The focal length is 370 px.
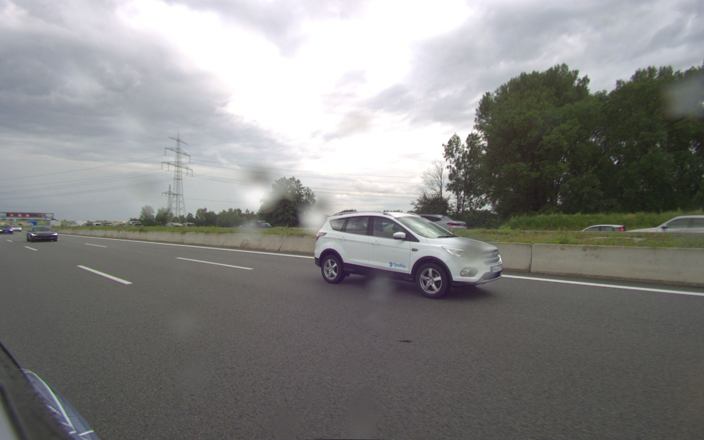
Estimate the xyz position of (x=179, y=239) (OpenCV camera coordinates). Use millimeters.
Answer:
(-12664, 1525, 27795)

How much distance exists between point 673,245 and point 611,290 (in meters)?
2.92

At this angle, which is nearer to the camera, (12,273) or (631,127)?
(12,273)

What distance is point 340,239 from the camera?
28.5 ft

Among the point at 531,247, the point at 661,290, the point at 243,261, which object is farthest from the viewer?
the point at 243,261

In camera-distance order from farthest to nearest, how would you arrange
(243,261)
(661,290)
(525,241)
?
1. (243,261)
2. (525,241)
3. (661,290)

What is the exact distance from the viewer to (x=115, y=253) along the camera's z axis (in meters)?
18.6

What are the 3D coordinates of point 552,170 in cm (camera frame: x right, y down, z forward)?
(3481, -794, 6201)

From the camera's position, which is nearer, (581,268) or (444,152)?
(581,268)

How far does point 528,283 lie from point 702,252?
373 centimetres

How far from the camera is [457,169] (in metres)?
62.0

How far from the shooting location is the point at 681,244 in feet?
29.5

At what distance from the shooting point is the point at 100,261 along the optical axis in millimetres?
14776

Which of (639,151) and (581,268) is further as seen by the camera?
(639,151)

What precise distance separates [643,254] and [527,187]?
2613 inches

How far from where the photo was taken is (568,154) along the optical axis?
77.8 metres

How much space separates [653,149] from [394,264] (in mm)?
65645

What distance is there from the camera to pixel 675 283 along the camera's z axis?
8110 mm

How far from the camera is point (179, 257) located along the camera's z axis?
16.2 m

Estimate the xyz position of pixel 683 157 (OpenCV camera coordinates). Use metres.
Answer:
(52.71, -9.29, 57.25)

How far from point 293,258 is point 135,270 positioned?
18.8ft

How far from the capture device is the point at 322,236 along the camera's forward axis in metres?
8.94

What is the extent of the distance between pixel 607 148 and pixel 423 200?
38090 millimetres
